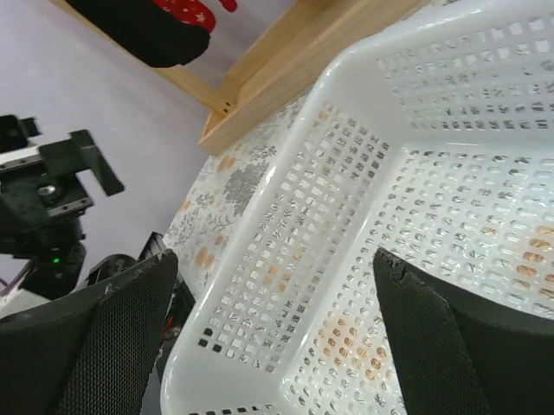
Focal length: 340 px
What's the camera's distance to point (140, 138)? Answer in a sentence.
Answer:
In camera coordinates, point (140, 138) has a depth of 81.4 cm.
How far away from the viewer does point (434, 188) sit? Answer in a sentence.
Answer:
Along the camera's viewing axis, point (434, 188) is 28.5 cm out.
Which one is less deep in the scene, point (484, 179) or point (164, 64)? Answer in a sentence.
Answer:
Of point (484, 179) and point (164, 64), the camera is closer to point (484, 179).
Point (243, 128) is how far from the camera? Answer in a sentence.
Answer:
Point (243, 128) sits 67.8 cm from the camera.
